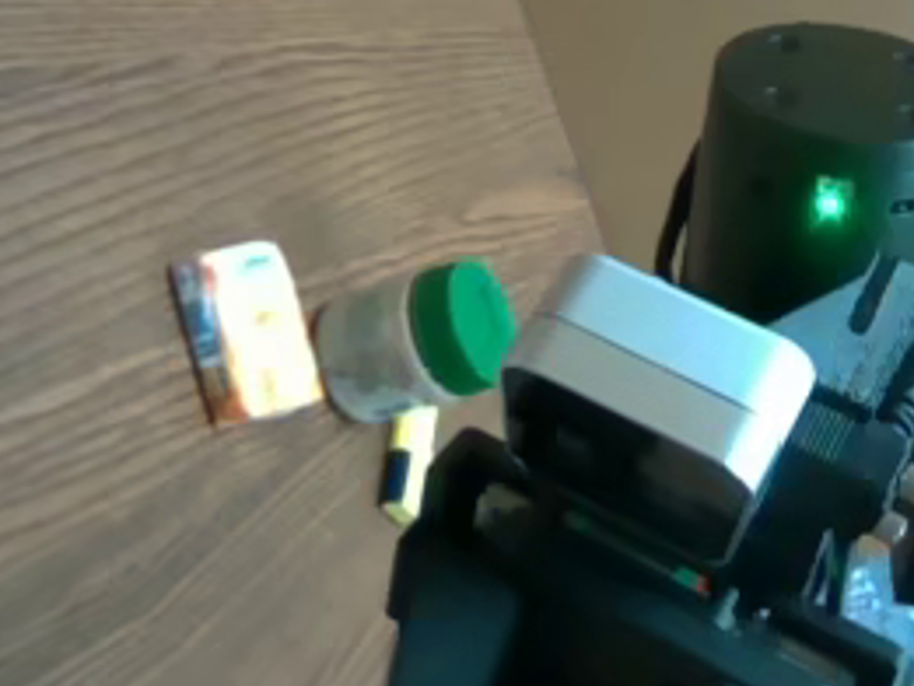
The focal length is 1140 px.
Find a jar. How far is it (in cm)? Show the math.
Position in the image: (411, 341)
Opposite edges: (397, 276), (434, 404)
Span in pixels = √((434 − 397)² + (404 − 276)²) = 133 px
Real span ≈ 6.4 cm
Distance = focal length × real span ÷ span in pixels = 1140 × 6.4 ÷ 133 = 54.9 cm
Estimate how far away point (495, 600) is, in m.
0.202
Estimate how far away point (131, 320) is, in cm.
46.1
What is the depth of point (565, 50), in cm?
93.4
